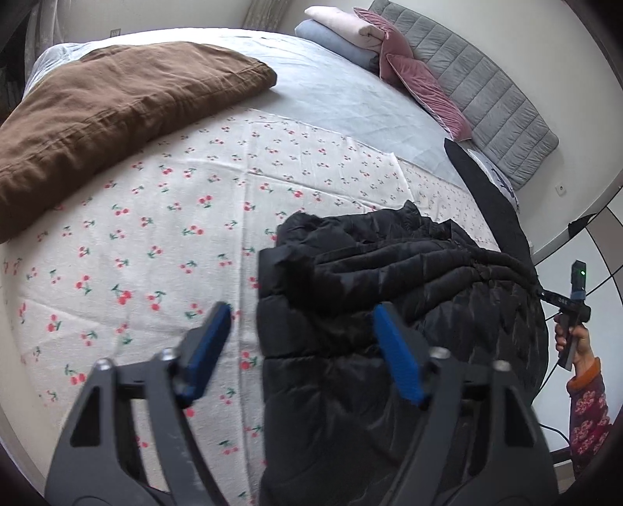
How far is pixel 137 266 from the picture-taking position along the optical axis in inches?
6.20

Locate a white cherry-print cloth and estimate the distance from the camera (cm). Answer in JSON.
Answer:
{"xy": [163, 218], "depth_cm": 19.1}

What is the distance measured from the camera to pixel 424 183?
461 millimetres

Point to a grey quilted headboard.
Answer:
[490,89]

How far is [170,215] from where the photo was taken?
19.6cm

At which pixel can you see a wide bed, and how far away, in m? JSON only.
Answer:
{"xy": [351, 89], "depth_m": 0.654}

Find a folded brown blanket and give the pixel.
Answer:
[117, 105]

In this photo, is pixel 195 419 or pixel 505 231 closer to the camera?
pixel 195 419

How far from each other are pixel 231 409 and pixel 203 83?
1.361 feet

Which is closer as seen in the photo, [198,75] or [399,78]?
[198,75]

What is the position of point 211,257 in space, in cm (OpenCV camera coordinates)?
(-7.7, 0.7, 19.1)

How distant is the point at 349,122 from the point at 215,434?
1.854ft

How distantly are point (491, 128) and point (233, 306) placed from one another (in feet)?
6.051

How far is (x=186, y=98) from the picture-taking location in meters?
0.258

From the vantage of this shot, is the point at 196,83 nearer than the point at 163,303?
No

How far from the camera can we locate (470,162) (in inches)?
26.77

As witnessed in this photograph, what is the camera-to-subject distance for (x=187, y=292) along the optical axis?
0.544 feet

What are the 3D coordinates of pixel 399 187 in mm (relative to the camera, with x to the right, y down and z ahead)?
(173, -108, 392)

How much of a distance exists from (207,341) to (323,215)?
0.217m

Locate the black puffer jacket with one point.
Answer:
(345, 332)

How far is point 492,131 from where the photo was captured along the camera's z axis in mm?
1099

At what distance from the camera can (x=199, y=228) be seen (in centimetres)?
20.2
